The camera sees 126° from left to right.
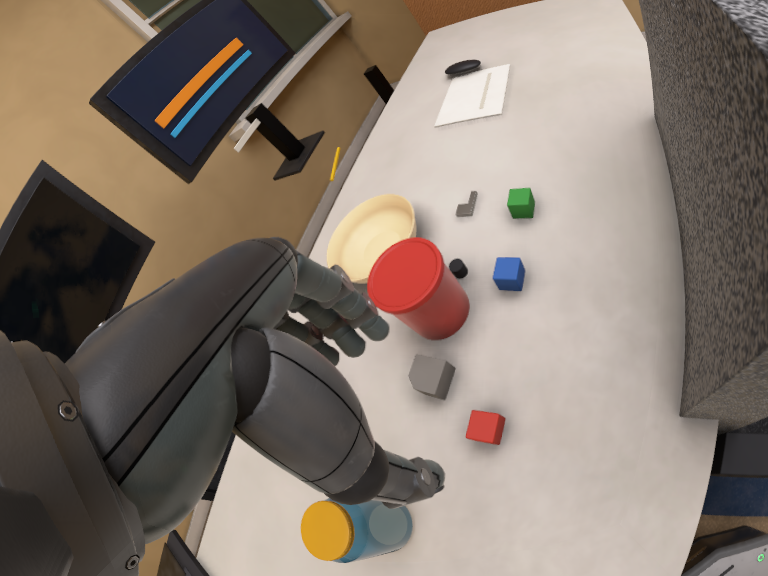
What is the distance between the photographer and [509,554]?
28.0 centimetres

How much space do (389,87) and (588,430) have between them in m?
1.477

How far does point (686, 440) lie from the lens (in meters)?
0.236

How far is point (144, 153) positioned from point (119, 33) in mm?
688

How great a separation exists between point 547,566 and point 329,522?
232 millimetres

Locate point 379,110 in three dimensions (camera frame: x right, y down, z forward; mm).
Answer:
(-37, -1441, 2587)

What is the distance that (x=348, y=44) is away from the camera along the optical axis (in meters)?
2.274

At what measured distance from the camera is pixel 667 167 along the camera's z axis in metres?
0.372

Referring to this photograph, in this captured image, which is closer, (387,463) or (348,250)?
(387,463)

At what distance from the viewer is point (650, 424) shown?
26.8 centimetres

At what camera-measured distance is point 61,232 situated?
51.6 cm

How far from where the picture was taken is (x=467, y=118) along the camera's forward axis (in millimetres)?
664

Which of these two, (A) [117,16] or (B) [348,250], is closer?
(B) [348,250]

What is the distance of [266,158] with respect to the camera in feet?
6.070

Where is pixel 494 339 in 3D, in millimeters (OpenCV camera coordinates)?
(139, 65, 421)

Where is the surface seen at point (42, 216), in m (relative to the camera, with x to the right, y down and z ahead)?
(-0.722, -0.151, 0.475)

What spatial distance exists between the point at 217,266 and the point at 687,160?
1.381 ft

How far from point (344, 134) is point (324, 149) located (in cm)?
24.7

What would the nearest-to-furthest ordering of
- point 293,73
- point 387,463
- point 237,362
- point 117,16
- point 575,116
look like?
point 237,362, point 387,463, point 575,116, point 117,16, point 293,73

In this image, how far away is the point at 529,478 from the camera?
315 mm

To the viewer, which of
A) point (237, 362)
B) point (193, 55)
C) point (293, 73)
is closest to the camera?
point (237, 362)

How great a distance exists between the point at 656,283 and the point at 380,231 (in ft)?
1.499
